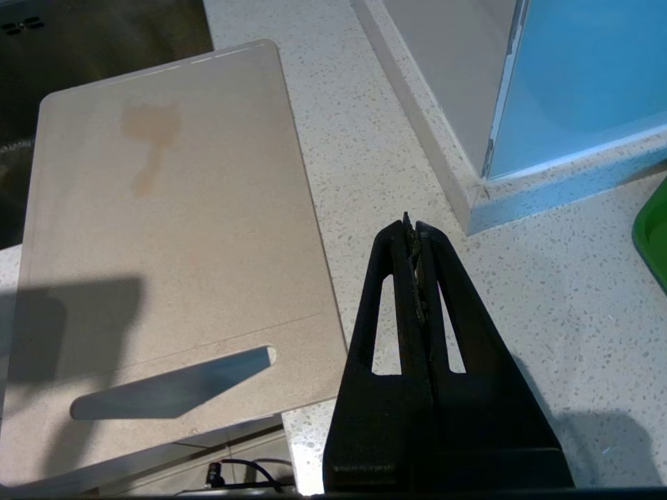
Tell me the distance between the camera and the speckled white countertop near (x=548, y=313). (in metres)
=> approximately 0.307m
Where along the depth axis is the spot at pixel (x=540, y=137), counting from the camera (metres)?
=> approximately 0.283m
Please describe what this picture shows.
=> The picture shows a black gripper above a speckled pale countertop, with a stained beige board on the left, part of a dark sink behind it, a blue panel at the upper right and a green object at the right edge.
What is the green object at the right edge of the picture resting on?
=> The green object is resting on the countertop.
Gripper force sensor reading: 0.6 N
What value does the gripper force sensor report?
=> The gripper force sensor reports 0.6 N.
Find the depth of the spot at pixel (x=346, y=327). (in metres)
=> approximately 0.330m
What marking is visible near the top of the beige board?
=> An irregular brownish stain.
